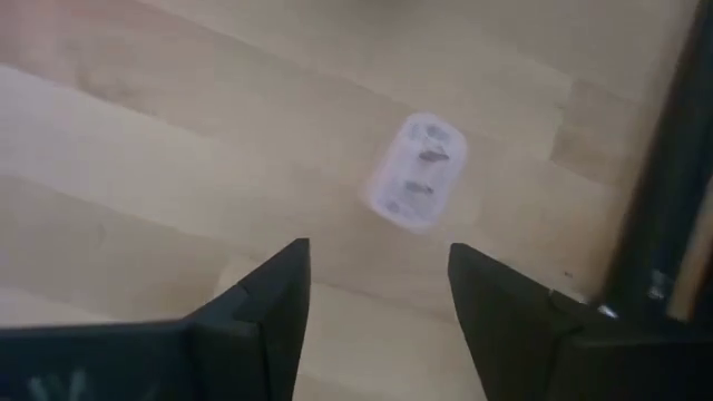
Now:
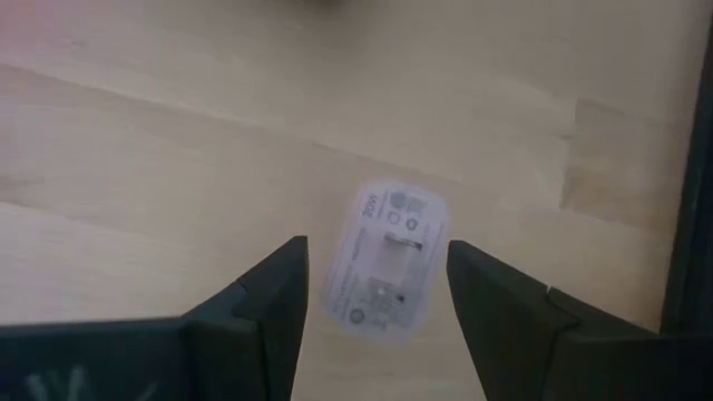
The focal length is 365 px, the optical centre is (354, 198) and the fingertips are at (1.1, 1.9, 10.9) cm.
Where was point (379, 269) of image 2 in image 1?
[411, 176]
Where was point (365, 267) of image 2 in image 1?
[401, 174]
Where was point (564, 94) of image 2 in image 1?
[563, 70]
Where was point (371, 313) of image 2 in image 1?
[403, 207]
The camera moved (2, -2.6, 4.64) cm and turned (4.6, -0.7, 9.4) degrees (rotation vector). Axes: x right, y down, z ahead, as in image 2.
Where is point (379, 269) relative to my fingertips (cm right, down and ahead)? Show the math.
Match in image 1: (411, 176)
Lens distortion: small
Without the rotation = (411, 176) rotated by (-4.6, 0.7, -9.4) degrees = (413, 196)
Parallax in y = 196 - 269 = -73 px
Pixels from centre = 196 - 198 = -2 px
Depth = (focal length * move down - pixels from centre * move ahead) / parallax = (365 * (-2.6) - (-2) * 4.64) / (-73) = (-949 - (-9.28)) / (-73) = -939.72 / (-73) = 12.9 cm
Right of the camera = (x - centre x) * depth / focal length = (379 - 354) * 12.9 / 365 = 0.9 cm
Down from the camera = (y - centre y) * depth / focal length = (269 - 198) * 12.9 / 365 = 2.5 cm
Offset = (right, down, depth) - fingertips = (0.9, 2.5, 12.9) - (1.1, 1.9, 10.9) = (-0.2, 0.6, 2.0) cm
Between the fingers? no
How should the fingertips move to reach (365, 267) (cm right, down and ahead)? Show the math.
Match in image 1: (401, 174)
Lens distortion: small
Without the rotation = (401, 174) rotated by (-4.6, 0.7, -9.4) degrees = (403, 195)
Parallax in y = 195 - 267 = -72 px
Pixels from centre = 195 - 198 = -3 px
Depth = (focal length * move down - pixels from centre * move ahead) / parallax = (365 * (-2.6) - (-3) * 4.64) / (-72) = (-949 - (-13.92)) / (-72) = -935.08 / (-72) = 13.0 cm
Right of the camera = (x - centre x) * depth / focal length = (365 - 354) * 13.0 / 365 = 0.4 cm
Down from the camera = (y - centre y) * depth / focal length = (267 - 198) * 13.0 / 365 = 2.5 cm
Offset = (right, down, depth) - fingertips = (0.4, 2.5, 13.0) - (1.1, 1.9, 10.9) = (-0.7, 0.6, 2.1) cm
Between the fingers? no
